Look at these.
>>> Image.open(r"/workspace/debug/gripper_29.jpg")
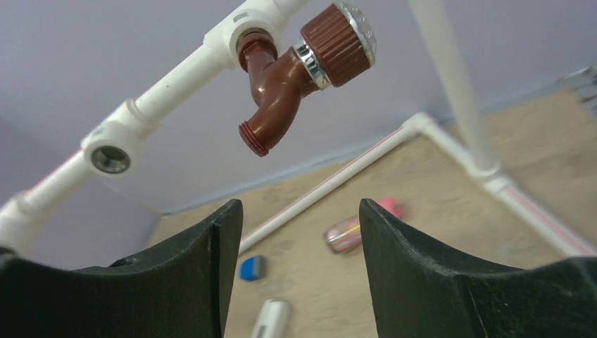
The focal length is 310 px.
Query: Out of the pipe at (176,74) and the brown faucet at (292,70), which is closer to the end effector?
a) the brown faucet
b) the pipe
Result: a
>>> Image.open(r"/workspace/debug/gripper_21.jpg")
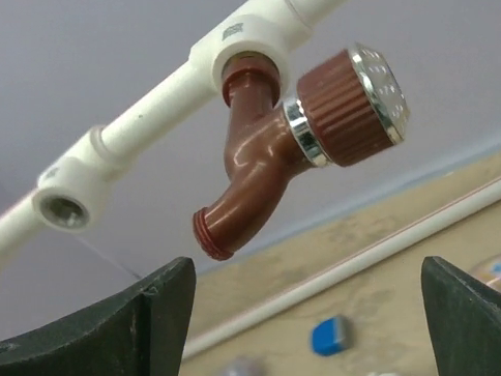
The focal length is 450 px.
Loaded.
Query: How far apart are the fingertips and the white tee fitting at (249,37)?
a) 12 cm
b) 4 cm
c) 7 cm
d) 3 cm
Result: a
